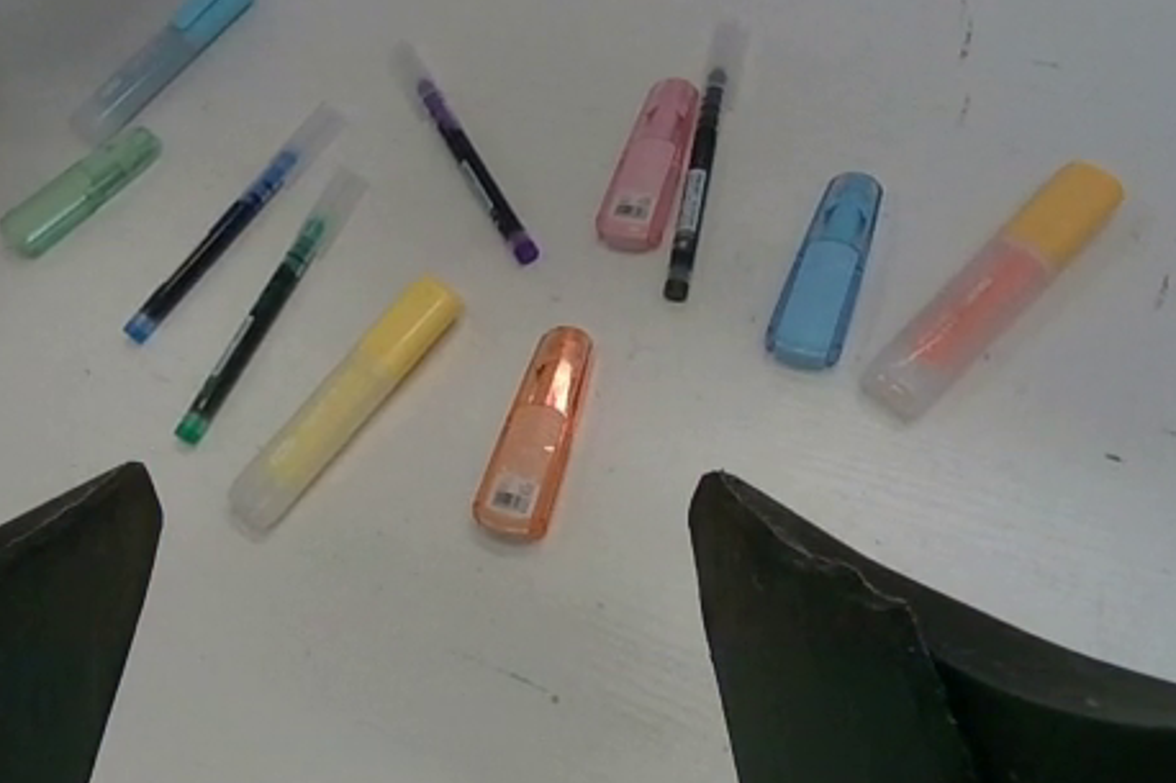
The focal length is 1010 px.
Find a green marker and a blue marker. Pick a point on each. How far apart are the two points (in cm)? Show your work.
Green marker: at (347, 186), depth: about 45.6 cm
Blue marker: at (810, 324), depth: about 36.3 cm
Difference across the image: about 19.0 cm
Depth difference = 45.6 - 36.3 = 9.3 cm
Straight-line distance = sqrt(difference across the image^2 + depth difference^2) = sqrt(19.0^2 + 9.3^2) = 21.2 cm
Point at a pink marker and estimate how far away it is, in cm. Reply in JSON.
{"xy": [638, 204], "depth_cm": 40.3}
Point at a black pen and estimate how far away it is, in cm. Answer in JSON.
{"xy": [730, 37], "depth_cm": 44.7}
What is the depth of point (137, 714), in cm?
36.5
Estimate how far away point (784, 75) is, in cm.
43.1
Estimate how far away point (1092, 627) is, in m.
0.31
